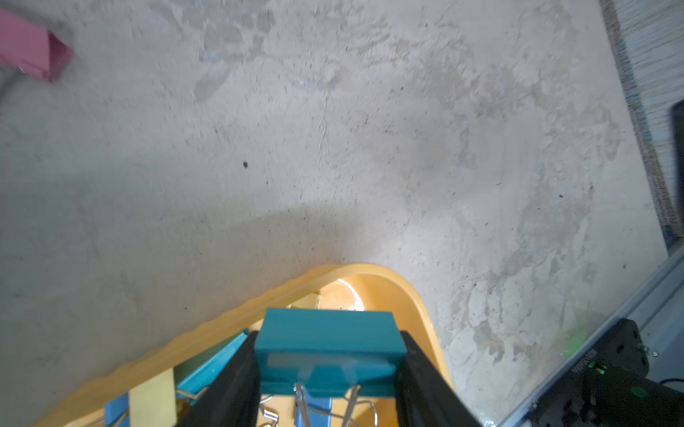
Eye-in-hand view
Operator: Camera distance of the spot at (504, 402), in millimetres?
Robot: 243 mm
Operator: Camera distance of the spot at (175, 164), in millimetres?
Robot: 163 mm
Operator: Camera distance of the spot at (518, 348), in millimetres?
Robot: 252 mm
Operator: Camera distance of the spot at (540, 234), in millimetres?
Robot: 271 mm
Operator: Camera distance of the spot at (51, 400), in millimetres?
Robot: 138 mm
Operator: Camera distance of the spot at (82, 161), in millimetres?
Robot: 147 mm
